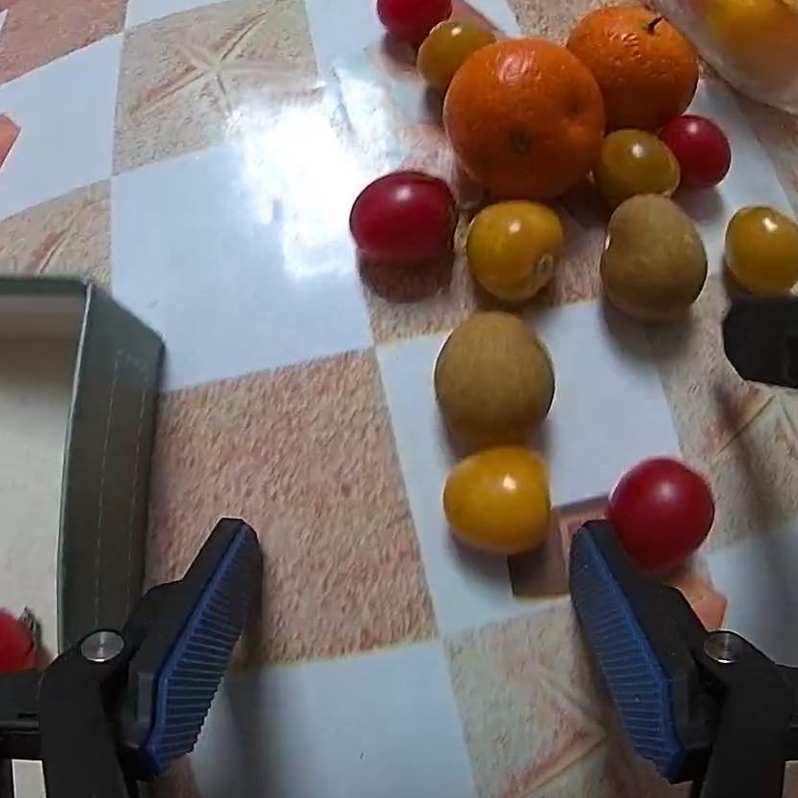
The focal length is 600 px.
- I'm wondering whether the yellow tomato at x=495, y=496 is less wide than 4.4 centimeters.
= Yes.
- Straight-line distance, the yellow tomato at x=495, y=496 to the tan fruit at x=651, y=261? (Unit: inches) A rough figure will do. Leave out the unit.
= 2
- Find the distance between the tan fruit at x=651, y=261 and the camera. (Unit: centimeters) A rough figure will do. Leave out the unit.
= 12
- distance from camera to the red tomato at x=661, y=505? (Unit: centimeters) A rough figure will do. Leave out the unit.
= 11
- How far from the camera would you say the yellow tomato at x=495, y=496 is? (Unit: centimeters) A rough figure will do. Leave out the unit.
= 11
